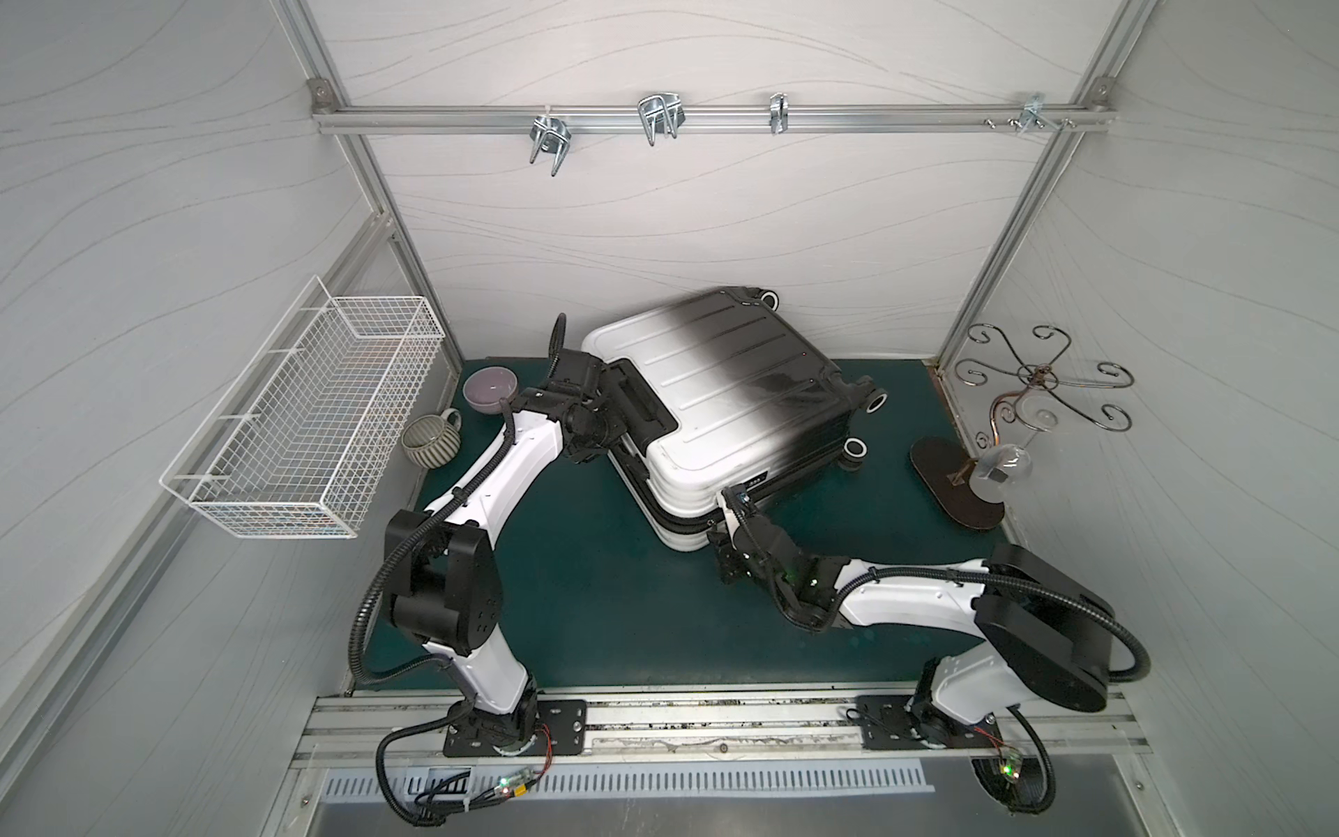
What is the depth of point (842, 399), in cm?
87.0
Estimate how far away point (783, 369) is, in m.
0.915
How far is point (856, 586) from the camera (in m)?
0.587
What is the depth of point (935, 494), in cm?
99.6
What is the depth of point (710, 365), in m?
0.914
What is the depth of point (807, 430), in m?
0.833
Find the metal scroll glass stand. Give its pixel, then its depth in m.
(938, 465), 1.067 m
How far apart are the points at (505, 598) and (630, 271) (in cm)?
75.6
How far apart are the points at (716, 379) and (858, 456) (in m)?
0.345
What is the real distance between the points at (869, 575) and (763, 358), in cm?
45.4
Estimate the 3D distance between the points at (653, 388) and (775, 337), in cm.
26.6
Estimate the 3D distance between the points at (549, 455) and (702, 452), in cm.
26.7
